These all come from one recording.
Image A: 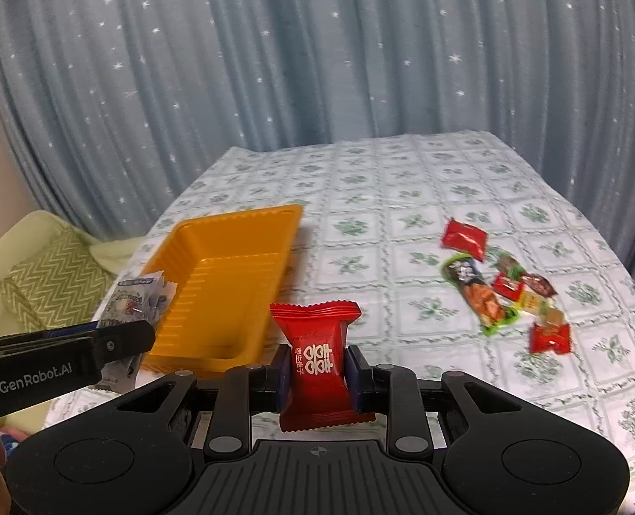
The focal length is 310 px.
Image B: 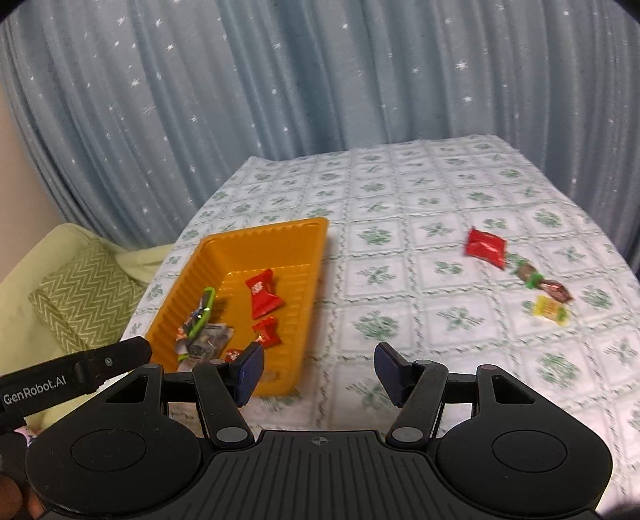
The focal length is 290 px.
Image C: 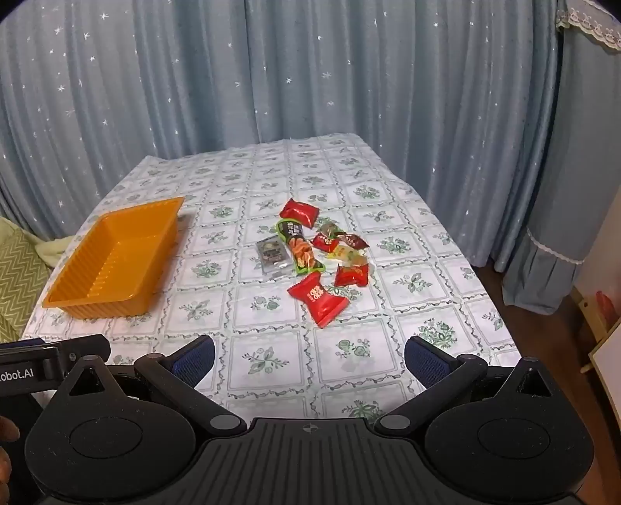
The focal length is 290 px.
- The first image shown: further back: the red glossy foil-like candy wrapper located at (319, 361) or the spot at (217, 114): the spot at (217, 114)
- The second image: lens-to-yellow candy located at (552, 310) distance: 10.7in
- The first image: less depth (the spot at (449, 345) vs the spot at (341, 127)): the spot at (449, 345)
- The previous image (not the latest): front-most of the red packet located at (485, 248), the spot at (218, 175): the red packet located at (485, 248)
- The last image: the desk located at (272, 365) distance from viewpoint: 12.5in
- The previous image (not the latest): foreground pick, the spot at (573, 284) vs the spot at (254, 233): the spot at (573, 284)
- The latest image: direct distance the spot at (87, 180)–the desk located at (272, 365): 45.6in
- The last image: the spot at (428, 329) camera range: 13.0in
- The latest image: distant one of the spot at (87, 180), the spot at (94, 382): the spot at (87, 180)
